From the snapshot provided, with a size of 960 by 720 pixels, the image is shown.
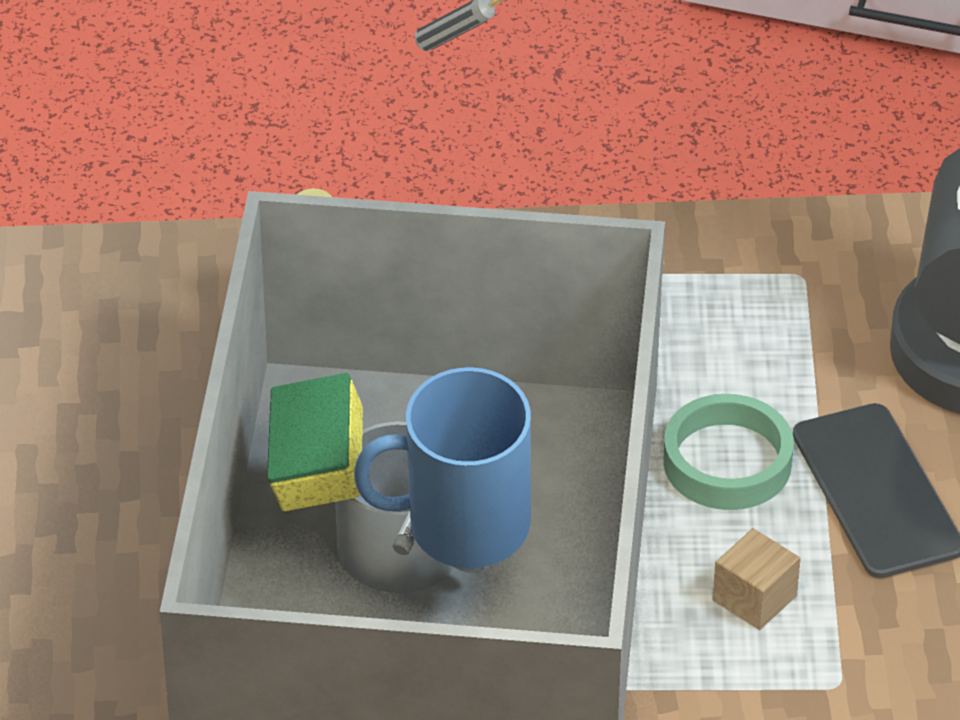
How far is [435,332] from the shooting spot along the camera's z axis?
9.519 ft

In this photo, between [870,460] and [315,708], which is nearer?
[315,708]

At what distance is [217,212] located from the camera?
162.75 inches

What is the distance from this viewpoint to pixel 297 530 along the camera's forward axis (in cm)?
282.6

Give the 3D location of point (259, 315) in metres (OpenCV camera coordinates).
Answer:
(-0.161, -0.032, 2.876)

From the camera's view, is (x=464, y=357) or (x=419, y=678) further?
(x=464, y=357)

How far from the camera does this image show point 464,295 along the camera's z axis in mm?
2871

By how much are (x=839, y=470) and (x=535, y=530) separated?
22.8 centimetres

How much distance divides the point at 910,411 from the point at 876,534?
135mm

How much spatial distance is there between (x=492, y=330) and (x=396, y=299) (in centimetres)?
7.5

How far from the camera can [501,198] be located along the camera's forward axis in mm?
4150

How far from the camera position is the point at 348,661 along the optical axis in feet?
8.428

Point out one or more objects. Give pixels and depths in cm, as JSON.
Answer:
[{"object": "cube", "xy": [756, 578], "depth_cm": 274.3}, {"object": "sponge", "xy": [314, 441], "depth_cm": 272.7}]

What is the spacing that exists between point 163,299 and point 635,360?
14.59 inches

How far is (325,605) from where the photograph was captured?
2.777 m

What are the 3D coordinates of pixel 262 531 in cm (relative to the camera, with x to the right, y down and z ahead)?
(-15.6, 12.3, 282.5)

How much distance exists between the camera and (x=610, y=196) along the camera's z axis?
415.2 cm

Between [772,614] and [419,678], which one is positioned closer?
[419,678]
